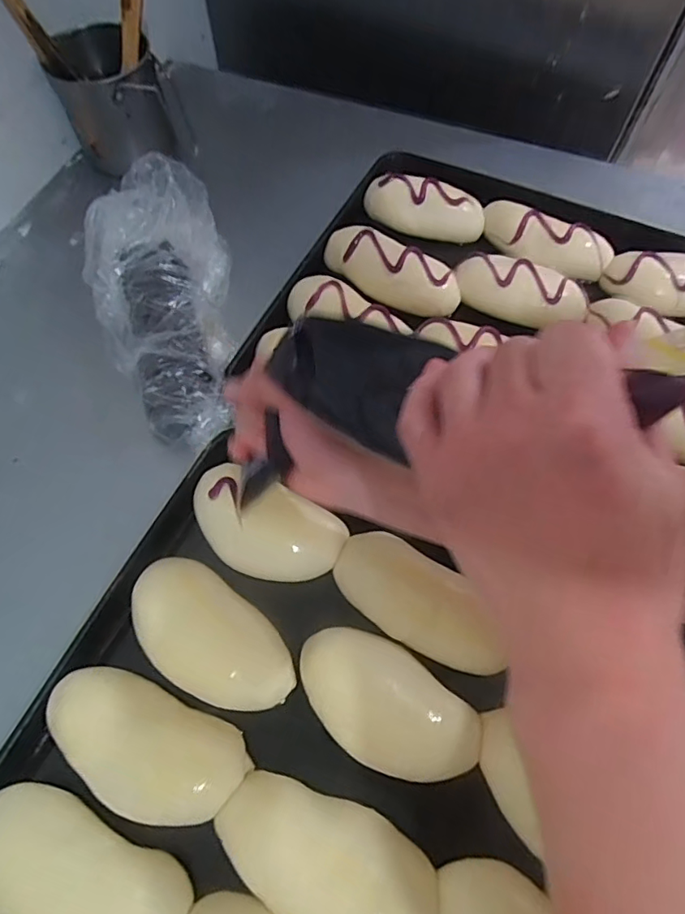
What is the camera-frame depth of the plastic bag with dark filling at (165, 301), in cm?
51.0
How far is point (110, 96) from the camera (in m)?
0.594
